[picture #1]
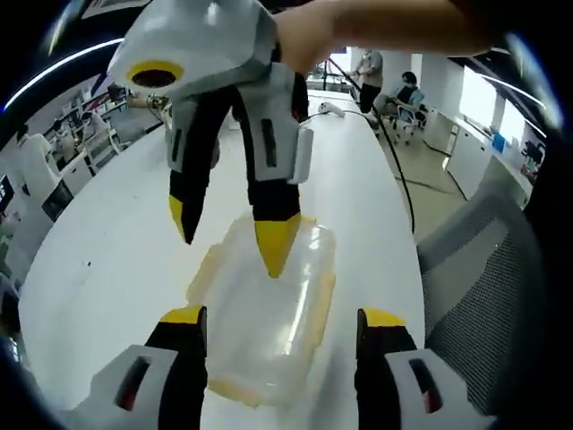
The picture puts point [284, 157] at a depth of 3.6 inches.
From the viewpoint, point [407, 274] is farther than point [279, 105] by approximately 5.4 inches.
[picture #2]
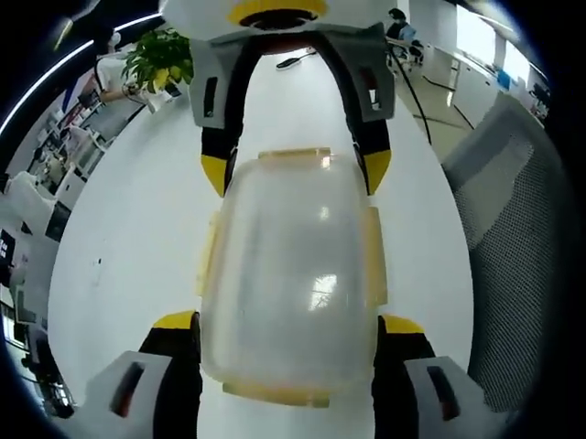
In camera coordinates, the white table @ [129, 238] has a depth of 9.9 inches.
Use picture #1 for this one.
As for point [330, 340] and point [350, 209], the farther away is point [350, 209].
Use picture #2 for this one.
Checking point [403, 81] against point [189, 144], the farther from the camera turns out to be point [403, 81].
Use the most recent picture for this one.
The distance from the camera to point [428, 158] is 8.7 inches.
